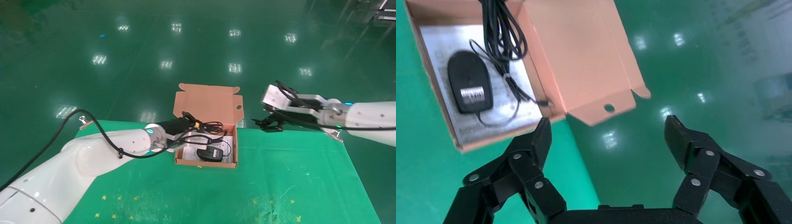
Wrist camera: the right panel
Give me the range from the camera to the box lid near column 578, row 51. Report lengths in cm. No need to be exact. Approximately 42 cm.
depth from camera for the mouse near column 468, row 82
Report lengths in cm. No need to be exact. The camera is 33 cm from the mouse near column 468, row 82.
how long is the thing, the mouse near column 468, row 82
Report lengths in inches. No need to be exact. Best guess, 4 in.
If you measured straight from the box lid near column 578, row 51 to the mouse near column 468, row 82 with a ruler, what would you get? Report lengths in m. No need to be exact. About 0.21 m, straight-line.
